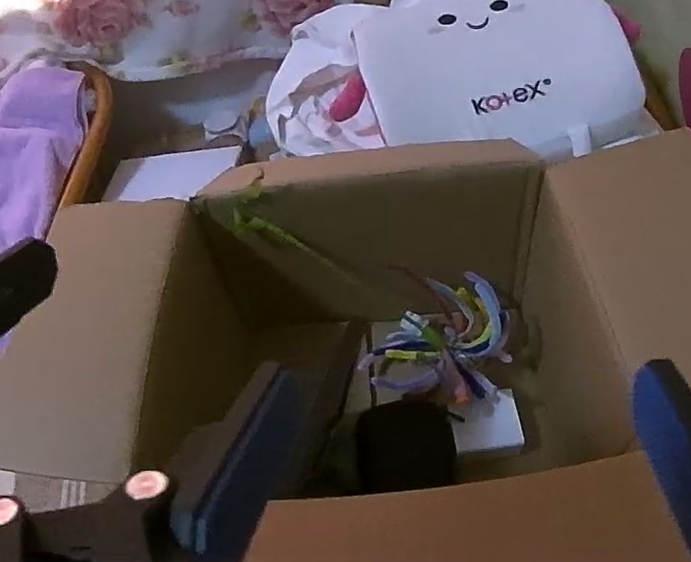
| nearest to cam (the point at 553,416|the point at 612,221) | The point at 612,221. |
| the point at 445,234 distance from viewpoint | 18.9 in. |
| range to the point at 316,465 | 19.0 in. |
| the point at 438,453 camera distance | 17.1 in. |
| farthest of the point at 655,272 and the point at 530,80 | The point at 530,80. |
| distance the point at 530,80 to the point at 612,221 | 14.8 in. |
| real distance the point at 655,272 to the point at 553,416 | 7.7 in. |
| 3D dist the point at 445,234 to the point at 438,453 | 7.3 in. |
